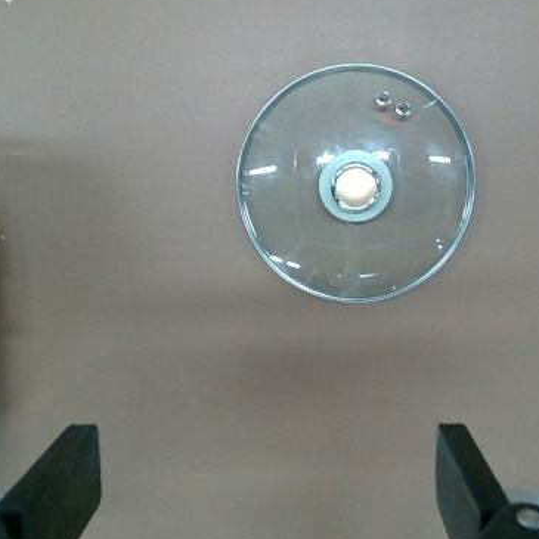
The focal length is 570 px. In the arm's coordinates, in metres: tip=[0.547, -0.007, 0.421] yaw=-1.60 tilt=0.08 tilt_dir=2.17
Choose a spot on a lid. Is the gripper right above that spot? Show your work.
Lid: pixel (355, 176)
Spot straight below the gripper: (323, 224)
Gap right in the picture ≈ 0.032 m
Gap up in the picture ≈ 0.051 m
Picture right, in the arm's axes = (cos(yaw), sin(yaw)) = (cos(-1.60), sin(-1.60)) = (-0.029, -1.000)
Picture up, in the arm's axes = (-sin(yaw), cos(yaw)) = (1.000, -0.029)
Move = gap right * picture right + gap up * picture up = 0.032 * (-0.029, -1.000) + 0.051 * (1.000, -0.029) = (0.050, -0.033) m
Goal = tip + move = (0.547, -0.007) + (0.050, -0.033) = (0.597, -0.040) m
Distance to move = sqrt(0.050^2 + (-0.033)^2) = 0.060 m
Lined up (within 0.02 m)? 0.060 >= 0.02, so no
